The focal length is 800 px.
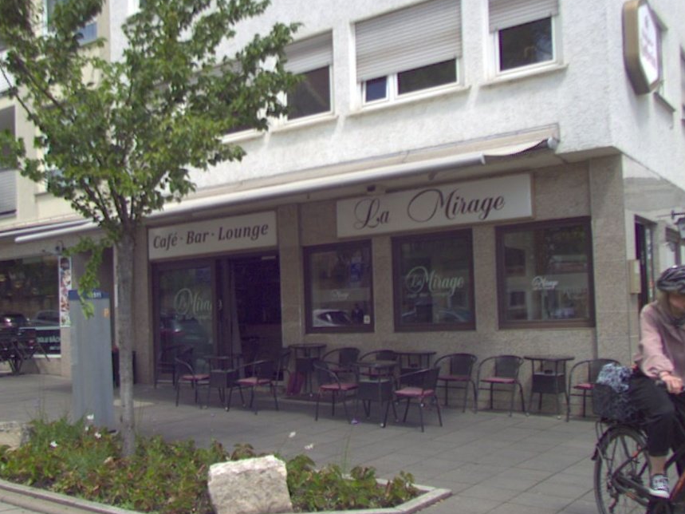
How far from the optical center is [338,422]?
374 inches

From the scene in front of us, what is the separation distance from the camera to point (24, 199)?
16.1m

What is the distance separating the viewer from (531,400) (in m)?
10.8

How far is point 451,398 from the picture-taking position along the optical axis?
11.2 metres

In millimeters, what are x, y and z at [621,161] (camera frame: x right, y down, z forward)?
(3336, -1110, 10367)

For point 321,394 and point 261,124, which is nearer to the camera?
point 261,124

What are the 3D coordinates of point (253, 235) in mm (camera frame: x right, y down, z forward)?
(-1487, -358, 13194)

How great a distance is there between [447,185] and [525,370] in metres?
2.67

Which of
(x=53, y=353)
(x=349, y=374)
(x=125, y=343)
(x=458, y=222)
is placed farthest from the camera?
(x=53, y=353)

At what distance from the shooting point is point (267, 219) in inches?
515

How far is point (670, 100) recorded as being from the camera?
12.7m

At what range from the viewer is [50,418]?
9895mm

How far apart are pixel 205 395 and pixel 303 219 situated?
10.3 ft

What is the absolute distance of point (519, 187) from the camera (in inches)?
432

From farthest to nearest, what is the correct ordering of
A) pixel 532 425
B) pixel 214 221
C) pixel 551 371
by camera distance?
pixel 214 221, pixel 551 371, pixel 532 425

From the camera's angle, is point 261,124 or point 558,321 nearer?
point 261,124

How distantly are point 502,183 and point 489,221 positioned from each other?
1.67ft

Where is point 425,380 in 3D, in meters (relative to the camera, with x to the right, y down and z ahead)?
(1.12, 1.65, 11.20)

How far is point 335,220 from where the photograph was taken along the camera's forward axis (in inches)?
492

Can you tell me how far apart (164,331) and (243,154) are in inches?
298

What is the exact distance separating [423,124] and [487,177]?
3.65 feet

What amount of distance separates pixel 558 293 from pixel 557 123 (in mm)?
3275

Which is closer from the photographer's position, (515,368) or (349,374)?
(515,368)
